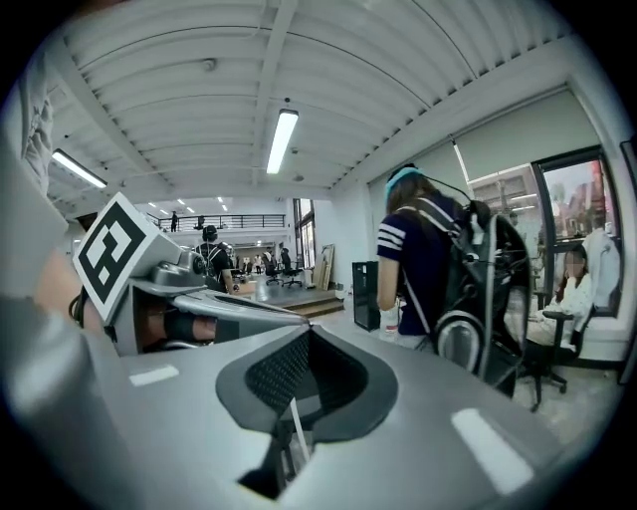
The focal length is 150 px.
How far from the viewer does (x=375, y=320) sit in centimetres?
208.8

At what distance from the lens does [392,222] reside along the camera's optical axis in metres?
0.444

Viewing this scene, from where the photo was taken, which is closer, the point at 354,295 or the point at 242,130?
the point at 242,130

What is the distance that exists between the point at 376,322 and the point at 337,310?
1.065 metres

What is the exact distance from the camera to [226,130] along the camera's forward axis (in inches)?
60.69

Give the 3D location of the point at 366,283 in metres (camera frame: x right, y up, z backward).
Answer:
(0.765, -0.468, -2.122)

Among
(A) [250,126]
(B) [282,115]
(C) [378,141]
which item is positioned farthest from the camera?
(C) [378,141]

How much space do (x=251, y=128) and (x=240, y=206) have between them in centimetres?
371.7

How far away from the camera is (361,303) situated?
2221mm

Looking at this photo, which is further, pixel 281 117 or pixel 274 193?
pixel 274 193

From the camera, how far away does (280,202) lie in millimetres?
5368

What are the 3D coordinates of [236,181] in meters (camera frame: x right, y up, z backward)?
(-1.699, 1.514, -2.869)

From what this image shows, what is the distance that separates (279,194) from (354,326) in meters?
3.128

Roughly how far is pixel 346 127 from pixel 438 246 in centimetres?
227.3

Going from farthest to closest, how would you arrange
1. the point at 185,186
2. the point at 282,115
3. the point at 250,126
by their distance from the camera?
the point at 185,186 > the point at 250,126 > the point at 282,115

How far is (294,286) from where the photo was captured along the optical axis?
4.611 metres

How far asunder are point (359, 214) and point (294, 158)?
1.671 meters

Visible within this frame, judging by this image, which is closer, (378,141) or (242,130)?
(242,130)

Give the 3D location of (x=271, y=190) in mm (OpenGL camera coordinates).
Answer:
(-1001, 1398, -3235)

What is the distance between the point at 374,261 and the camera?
2.136 m

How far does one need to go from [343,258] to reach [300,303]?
4.782ft

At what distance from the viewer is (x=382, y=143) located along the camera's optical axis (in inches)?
81.96

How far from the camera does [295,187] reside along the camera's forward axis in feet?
11.331
